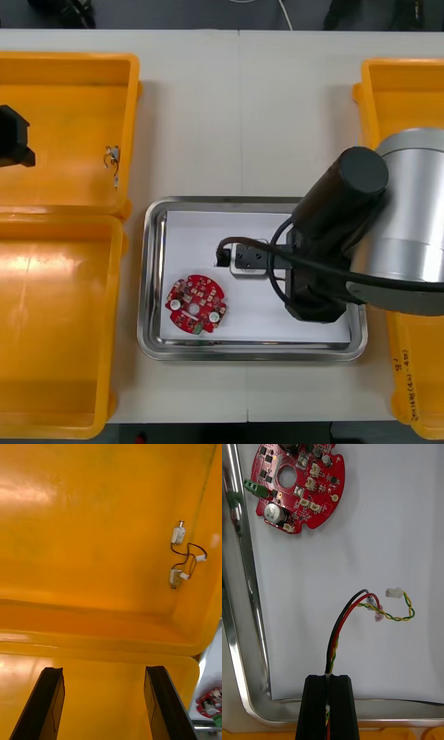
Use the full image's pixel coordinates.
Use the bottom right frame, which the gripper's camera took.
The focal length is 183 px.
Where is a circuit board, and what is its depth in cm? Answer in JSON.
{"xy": [315, 495], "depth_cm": 16.2}
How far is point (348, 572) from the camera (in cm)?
19.0
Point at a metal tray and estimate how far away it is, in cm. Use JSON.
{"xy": [244, 629], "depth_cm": 19.1}
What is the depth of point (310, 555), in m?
0.188
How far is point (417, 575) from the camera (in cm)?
18.7
